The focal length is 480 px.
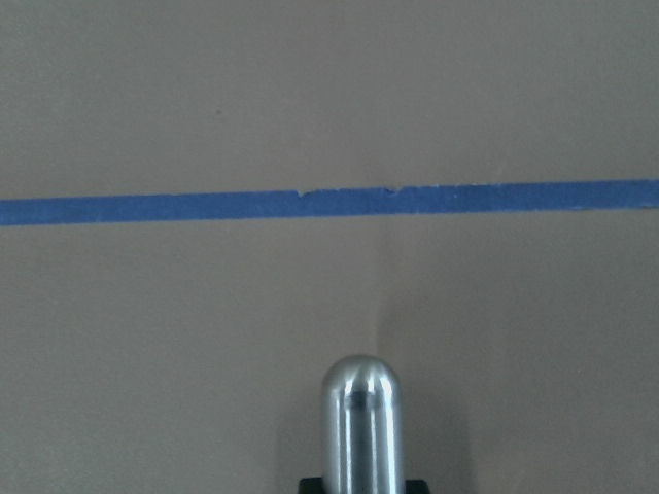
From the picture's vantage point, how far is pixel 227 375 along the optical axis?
176 millimetres

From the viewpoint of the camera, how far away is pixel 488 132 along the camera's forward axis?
6.56 inches

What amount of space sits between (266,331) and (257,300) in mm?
12

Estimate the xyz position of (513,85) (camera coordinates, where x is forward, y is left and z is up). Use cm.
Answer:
(16.6, -6.3, 5.7)

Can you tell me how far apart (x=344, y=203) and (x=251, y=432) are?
0.091 meters

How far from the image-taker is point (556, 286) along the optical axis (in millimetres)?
166

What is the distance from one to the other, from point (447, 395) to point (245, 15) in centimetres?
15.4

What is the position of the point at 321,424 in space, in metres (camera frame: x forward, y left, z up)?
(0.162, 0.003, -0.059)

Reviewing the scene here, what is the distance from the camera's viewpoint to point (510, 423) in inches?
6.62

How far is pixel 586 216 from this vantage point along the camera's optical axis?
0.541 ft

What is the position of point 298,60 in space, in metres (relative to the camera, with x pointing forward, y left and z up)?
(0.171, 0.011, 0.068)

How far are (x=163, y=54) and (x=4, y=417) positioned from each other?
5.95 inches

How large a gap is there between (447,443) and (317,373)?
0.052 m

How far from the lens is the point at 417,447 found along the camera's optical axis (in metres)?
0.169

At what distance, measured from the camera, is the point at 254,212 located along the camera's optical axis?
0.571 feet

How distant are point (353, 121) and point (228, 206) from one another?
2.15 inches

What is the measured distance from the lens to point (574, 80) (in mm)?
164

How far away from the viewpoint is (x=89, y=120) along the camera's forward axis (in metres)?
0.178
